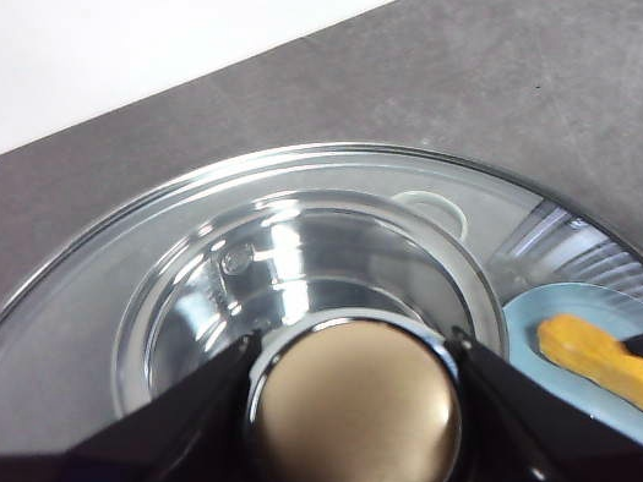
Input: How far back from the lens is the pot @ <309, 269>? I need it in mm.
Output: 193
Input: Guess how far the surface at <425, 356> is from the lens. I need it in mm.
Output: 103
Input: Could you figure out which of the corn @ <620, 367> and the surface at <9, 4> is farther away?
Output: surface at <9, 4>
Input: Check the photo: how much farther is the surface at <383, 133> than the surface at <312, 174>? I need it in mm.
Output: 456
